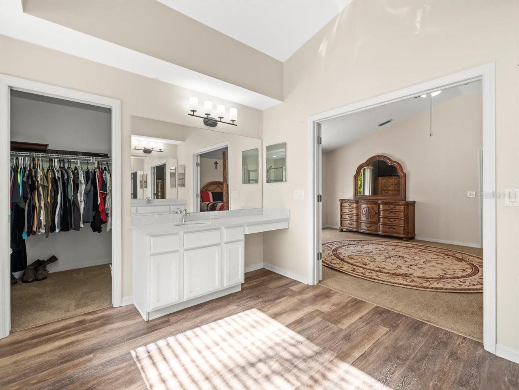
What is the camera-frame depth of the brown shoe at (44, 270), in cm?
334.4
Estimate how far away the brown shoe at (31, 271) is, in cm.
321.9
